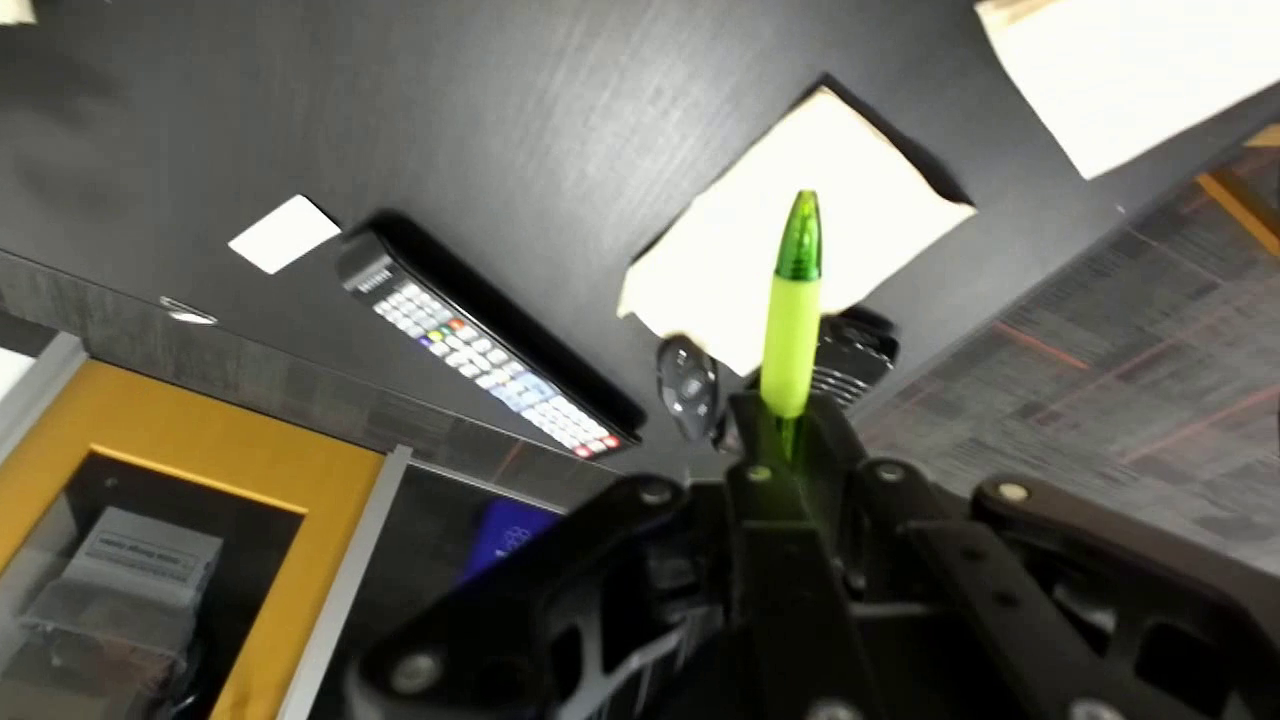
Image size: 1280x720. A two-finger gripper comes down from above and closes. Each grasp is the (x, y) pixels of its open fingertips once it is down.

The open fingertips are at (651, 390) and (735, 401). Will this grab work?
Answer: Yes

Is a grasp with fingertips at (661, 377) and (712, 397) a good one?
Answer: No

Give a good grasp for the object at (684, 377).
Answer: [[654, 389], [736, 380]]

